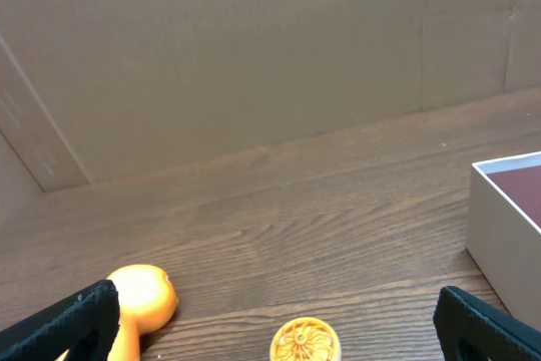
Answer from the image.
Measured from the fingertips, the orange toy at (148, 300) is 22.9 cm away.
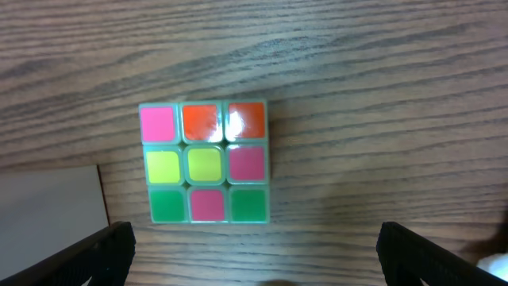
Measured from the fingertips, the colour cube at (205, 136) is 4.4 cm away.
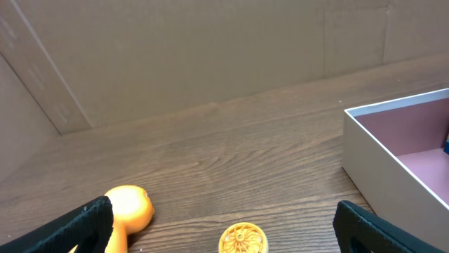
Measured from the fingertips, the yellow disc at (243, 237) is 16.5 cm away.
